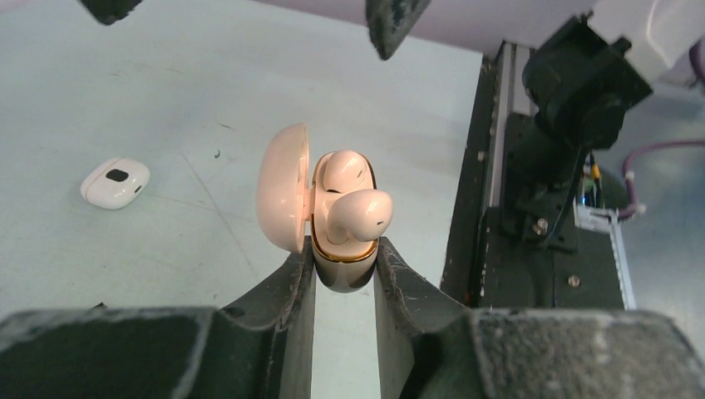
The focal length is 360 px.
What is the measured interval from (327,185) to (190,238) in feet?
0.77

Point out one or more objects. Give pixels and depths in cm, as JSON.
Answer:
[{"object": "little white case", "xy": [115, 183], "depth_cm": 31.4}, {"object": "beige charging case", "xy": [283, 195], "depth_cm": 10.5}]

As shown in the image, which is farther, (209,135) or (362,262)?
(209,135)

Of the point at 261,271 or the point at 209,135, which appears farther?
the point at 209,135

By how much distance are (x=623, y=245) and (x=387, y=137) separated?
0.26 metres

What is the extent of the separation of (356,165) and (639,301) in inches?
12.50

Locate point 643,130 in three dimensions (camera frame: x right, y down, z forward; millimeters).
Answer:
(381, -93, 466)

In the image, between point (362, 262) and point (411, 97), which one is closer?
point (362, 262)

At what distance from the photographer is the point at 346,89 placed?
0.47 meters

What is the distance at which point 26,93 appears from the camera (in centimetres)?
41.7

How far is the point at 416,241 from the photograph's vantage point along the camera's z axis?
329 mm

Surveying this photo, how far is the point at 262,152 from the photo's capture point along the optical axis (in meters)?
0.39

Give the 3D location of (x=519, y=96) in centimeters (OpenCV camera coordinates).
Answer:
(22.9, -14.6, 49.7)

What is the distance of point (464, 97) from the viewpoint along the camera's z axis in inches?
19.18

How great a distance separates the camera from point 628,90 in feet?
0.89

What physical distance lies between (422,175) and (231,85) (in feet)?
0.90

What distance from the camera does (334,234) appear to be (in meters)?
0.11

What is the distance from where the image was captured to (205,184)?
351 millimetres
